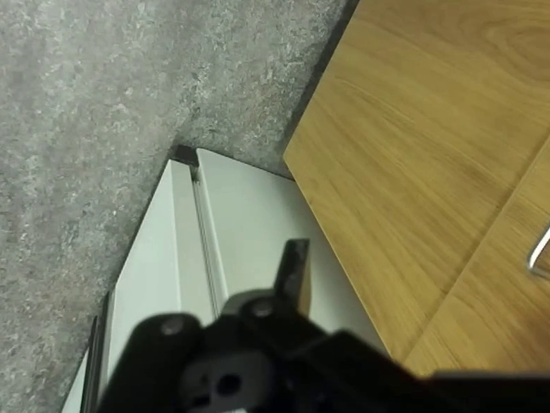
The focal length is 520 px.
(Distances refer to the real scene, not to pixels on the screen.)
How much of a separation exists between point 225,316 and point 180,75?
3.380ft

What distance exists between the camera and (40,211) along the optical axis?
1.182 metres

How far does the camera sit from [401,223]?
582 millimetres

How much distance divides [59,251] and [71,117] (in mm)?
316

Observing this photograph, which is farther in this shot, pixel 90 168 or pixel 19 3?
pixel 90 168

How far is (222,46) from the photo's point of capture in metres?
1.079

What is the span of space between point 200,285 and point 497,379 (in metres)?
0.613

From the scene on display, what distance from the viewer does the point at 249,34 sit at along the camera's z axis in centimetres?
107.6

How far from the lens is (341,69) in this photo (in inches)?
36.18

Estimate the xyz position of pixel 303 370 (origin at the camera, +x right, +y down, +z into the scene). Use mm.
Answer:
(5, 29, 93)

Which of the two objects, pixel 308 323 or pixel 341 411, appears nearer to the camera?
pixel 341 411

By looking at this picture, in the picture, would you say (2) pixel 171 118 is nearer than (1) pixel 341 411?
No

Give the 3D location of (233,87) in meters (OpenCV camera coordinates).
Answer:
(-0.088, -0.257, 1.128)

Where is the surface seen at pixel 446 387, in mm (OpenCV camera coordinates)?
(31, 33, 91)

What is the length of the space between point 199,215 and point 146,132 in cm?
33.2

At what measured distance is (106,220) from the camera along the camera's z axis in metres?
1.221

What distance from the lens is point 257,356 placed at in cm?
11.2

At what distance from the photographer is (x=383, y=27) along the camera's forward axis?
0.796 m

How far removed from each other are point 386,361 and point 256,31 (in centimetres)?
106.2

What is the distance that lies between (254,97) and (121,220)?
1.355 feet

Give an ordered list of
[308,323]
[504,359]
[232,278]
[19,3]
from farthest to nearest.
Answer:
[19,3] > [232,278] > [504,359] > [308,323]

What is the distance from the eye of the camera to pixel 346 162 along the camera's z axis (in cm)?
77.8

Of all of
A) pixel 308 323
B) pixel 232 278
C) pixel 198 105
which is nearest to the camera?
pixel 308 323
